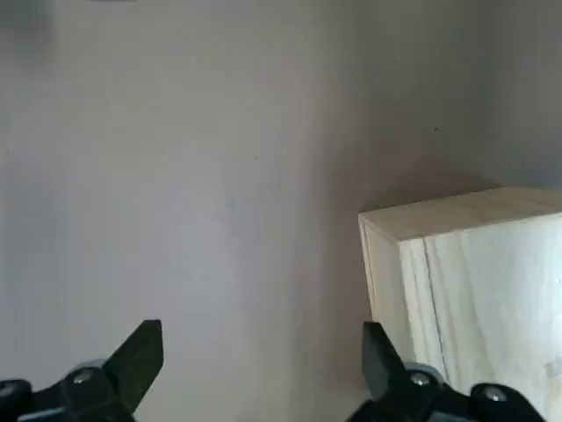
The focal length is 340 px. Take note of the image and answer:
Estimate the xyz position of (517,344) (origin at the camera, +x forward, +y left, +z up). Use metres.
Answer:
(0.390, -0.272, -0.148)

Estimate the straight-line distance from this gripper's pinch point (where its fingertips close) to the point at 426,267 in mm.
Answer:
275

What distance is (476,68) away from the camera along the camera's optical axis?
54.5cm

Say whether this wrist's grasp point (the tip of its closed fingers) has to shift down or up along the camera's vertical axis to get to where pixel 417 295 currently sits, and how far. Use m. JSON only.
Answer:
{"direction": "down", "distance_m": 0.038}

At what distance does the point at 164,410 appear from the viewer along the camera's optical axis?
63.3 centimetres

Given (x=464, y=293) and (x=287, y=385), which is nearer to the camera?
(x=464, y=293)

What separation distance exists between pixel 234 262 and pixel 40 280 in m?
0.345

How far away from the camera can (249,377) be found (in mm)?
623

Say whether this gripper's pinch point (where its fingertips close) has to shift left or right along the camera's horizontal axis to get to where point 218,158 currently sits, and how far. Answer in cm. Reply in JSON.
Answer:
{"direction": "left", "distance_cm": 9.8}

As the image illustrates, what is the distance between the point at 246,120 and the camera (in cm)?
55.7

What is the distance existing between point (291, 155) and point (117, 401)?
0.510 metres

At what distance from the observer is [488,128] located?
0.559 metres

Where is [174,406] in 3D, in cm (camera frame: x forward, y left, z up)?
(63.2, 20.2, -35.6)

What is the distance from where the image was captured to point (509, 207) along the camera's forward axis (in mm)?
425

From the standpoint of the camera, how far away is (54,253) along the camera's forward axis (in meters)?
0.590

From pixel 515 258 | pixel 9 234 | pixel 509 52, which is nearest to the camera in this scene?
pixel 515 258

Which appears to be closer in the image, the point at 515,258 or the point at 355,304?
the point at 515,258

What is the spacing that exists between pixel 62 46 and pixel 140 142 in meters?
0.192

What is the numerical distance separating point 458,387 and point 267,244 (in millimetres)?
337

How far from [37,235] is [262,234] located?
0.390 m

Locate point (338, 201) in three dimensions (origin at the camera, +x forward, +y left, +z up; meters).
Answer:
(0.577, -0.095, 0.024)

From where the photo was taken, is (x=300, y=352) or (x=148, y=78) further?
(x=300, y=352)

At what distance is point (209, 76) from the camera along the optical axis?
1.793 feet

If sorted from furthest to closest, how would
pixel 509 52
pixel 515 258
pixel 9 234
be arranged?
pixel 9 234 → pixel 509 52 → pixel 515 258

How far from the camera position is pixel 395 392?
0.296 ft

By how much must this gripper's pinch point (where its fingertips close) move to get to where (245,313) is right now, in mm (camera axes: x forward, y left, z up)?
(450, 58, -123)

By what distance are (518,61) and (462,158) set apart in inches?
6.81
